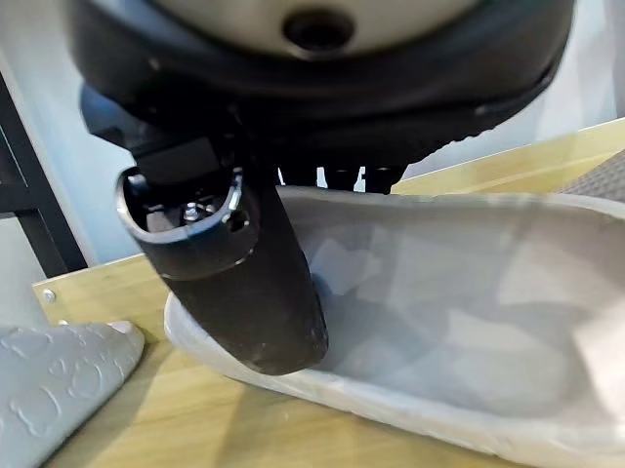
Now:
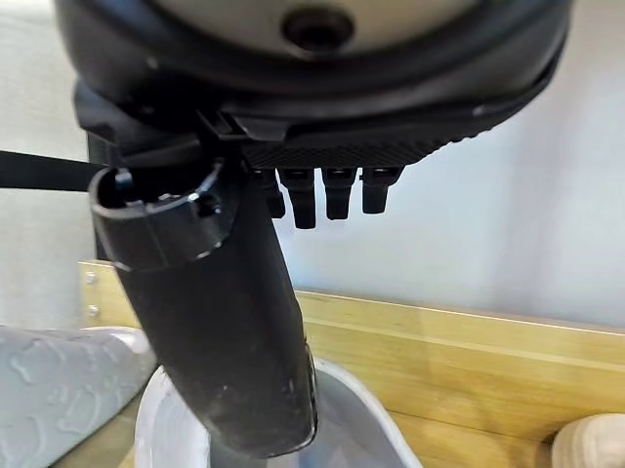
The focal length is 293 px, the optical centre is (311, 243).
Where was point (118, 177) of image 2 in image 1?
on the gripper
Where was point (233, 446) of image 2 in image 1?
on the gripper
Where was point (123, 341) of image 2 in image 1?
[104, 323]
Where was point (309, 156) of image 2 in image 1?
on the gripper
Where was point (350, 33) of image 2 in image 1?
on the gripper
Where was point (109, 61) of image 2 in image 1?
on the gripper
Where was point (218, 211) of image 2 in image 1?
on the gripper
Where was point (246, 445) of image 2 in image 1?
on the gripper
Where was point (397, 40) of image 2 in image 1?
on the gripper
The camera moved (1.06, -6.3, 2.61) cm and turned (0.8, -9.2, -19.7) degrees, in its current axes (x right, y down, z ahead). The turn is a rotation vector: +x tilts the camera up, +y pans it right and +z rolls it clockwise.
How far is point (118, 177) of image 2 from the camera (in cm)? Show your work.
In image 1: it moves with the camera, so can't triangulate
Estimated depth ≈ 5.9 cm
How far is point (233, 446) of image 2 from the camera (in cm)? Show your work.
In image 1: it moves with the camera, so can't triangulate
Estimated depth ≈ 9.6 cm
